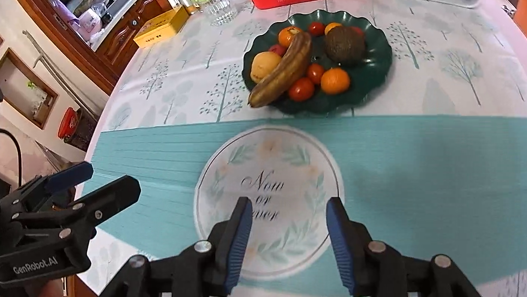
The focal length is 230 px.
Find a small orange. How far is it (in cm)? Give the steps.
Pixel: (336, 79)
Endpoints: (320, 81), (350, 81)
Apparent span = 350 − 320 = 30 px
True span ≈ 3.9 cm
Distance from the camera = focal length × true span ÷ apparent span = 230 × 3.9 ÷ 30 = 29.9 cm
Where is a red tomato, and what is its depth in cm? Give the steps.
Pixel: (301, 91)
Endpoints: (292, 99), (311, 81)
Apparent span = √((311 − 292)² + (99 − 81)²) = 26 px
True span ≈ 3.6 cm
Distance from the camera = focal length × true span ÷ apparent span = 230 × 3.6 ÷ 26 = 31.8 cm
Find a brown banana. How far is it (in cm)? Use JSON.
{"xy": [295, 62], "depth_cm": 29.1}
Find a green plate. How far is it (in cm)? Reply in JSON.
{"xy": [369, 74], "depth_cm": 30.5}
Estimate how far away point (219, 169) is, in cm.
31.4
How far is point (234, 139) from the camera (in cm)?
32.9
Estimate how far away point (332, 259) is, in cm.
22.7
